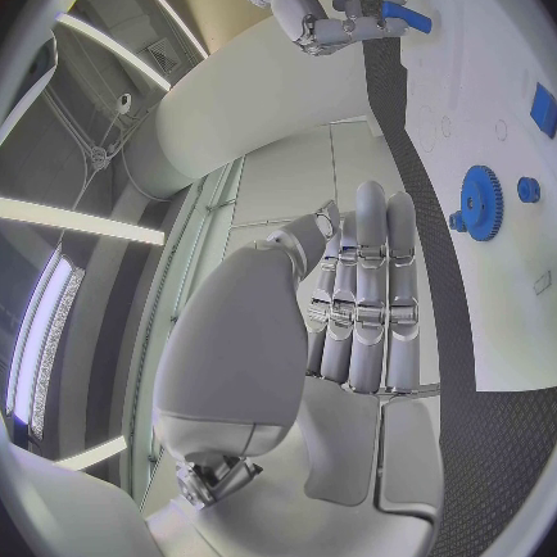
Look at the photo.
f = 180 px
Given the point at <340, 168> and the point at <444, 274>, return the one farther from the camera. -> The point at <340, 168>.
Which is further off, the point at <425, 226> or the point at <266, 111>? -> The point at <266, 111>.
how much deeper in the frame is the point at <195, 258> than the point at <384, 103>
A rough figure will do. -> 1600 millimeters.
Does the point at <297, 107> lie beyond 400 millimeters of the camera? (Y/N) -> Y.
Estimate, in the real 3D scene, the distance from the point at <195, 258> to the point at <425, 226>. A rough figure will do. -> 2071 millimeters.
The point at <340, 168> to the point at <384, 103>, how far? A rough figure will do. -> 982 millimeters.
